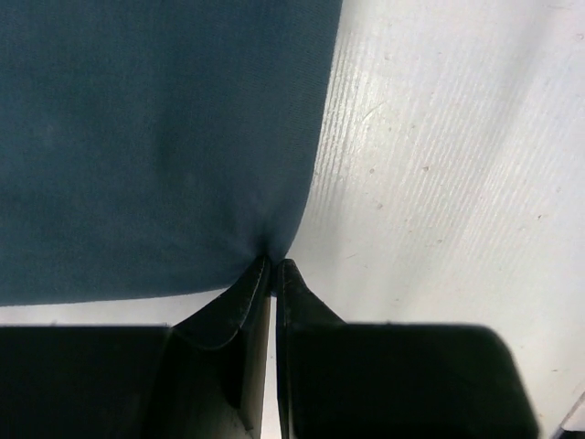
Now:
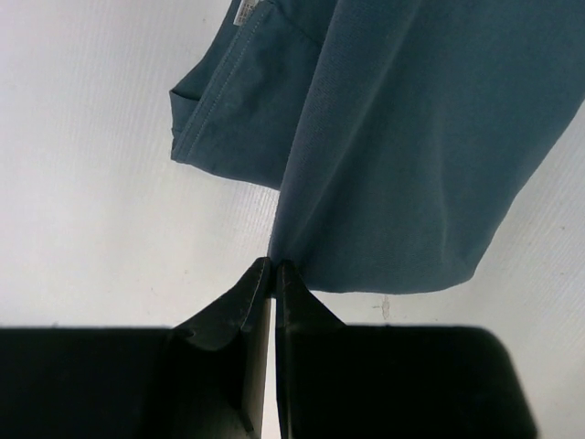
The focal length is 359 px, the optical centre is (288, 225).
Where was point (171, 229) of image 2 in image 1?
out of view
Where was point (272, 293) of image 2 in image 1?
on the gripper
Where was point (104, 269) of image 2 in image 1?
out of view
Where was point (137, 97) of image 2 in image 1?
out of view
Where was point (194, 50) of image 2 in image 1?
out of view
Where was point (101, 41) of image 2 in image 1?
out of view
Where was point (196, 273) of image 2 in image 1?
out of view
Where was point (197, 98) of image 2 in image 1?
out of view
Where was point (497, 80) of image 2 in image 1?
out of view
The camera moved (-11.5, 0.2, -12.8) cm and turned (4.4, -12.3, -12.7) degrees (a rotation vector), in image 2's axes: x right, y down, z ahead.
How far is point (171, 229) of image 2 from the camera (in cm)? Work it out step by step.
Match in image 1: out of view, so can't triangulate
Estimated depth ≈ 29.4 cm
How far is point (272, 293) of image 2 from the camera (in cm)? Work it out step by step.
Match in image 1: it moves with the camera, so can't triangulate
Estimated depth ≈ 10.2 cm
